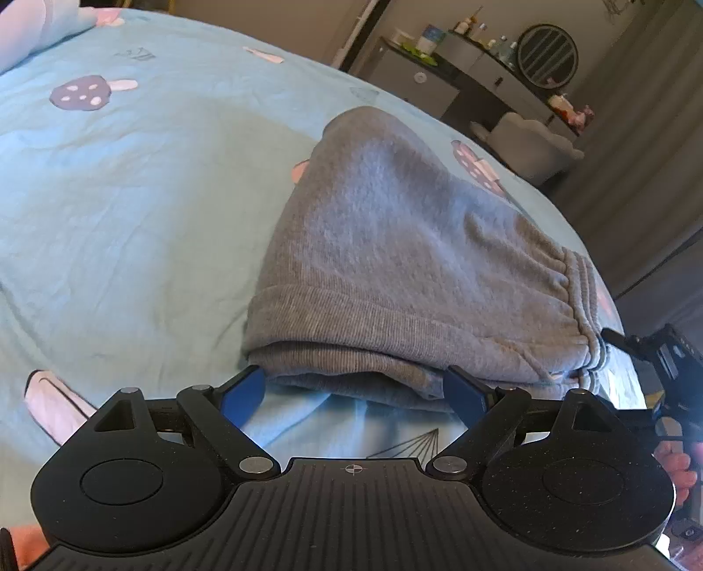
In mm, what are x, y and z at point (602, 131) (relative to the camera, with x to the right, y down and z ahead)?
(1327, -855, 1216)

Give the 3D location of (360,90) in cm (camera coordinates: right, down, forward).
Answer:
(1.4, -37.0, 52.3)

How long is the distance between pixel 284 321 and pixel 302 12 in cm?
180.5

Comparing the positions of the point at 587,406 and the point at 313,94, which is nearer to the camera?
the point at 587,406

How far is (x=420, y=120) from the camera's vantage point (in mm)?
560

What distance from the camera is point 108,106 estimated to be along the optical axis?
230mm

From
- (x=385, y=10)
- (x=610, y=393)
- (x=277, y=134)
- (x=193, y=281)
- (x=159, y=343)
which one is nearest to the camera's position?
(x=159, y=343)

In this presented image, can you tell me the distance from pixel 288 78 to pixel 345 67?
1.125 m

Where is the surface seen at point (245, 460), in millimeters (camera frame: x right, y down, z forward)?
(-24, 37, 63)

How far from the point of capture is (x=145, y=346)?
0.150 meters

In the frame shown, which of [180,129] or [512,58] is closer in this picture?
[180,129]

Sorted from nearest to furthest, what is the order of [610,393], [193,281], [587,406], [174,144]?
[587,406] → [193,281] → [174,144] → [610,393]

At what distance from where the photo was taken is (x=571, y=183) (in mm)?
1395

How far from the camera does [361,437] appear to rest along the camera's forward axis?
183 mm

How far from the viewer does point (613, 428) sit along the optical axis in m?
0.063

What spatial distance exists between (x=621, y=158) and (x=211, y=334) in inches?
71.23

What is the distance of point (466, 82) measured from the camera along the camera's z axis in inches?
48.77

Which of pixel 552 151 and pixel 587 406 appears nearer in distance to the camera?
pixel 587 406

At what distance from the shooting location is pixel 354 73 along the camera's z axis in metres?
1.294

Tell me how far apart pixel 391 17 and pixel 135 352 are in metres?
1.762

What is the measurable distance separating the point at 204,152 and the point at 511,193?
568mm

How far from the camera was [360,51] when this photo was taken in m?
1.225

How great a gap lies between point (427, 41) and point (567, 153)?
0.869m
